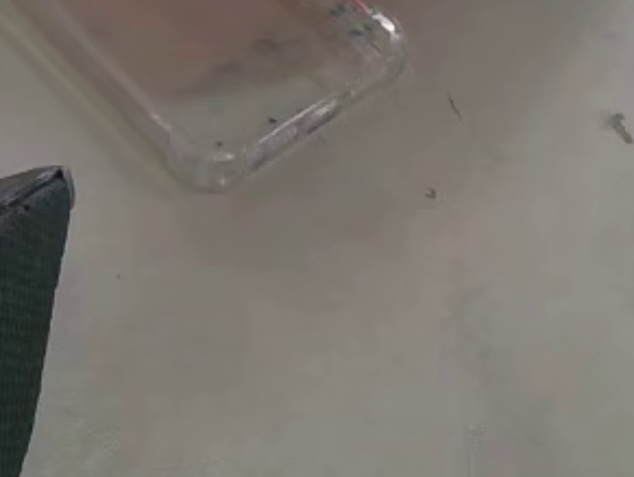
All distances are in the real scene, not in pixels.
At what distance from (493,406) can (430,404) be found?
0.011 meters

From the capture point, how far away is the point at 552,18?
21.3 centimetres

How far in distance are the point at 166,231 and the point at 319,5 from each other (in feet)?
0.241

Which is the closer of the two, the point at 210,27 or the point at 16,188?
the point at 16,188

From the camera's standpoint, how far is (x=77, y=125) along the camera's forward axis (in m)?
0.168

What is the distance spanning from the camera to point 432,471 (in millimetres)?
142

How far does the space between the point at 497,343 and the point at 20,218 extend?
0.098m

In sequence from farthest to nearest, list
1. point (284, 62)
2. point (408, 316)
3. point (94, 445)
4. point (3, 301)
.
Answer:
1. point (284, 62)
2. point (408, 316)
3. point (94, 445)
4. point (3, 301)

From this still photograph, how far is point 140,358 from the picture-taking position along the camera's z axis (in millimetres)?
143

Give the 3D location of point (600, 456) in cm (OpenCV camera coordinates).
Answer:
(4.7, 3.6, 14.7)

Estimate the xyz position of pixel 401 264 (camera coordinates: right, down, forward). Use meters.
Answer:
(0.016, 0.005, 0.165)

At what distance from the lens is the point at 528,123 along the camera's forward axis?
191mm

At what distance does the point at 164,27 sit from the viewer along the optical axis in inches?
7.36

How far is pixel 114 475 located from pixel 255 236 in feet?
0.170

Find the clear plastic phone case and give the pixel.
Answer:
(186, 46)

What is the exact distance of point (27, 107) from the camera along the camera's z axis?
167 mm

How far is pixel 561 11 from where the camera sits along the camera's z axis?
0.216 metres

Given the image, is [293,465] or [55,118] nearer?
[293,465]
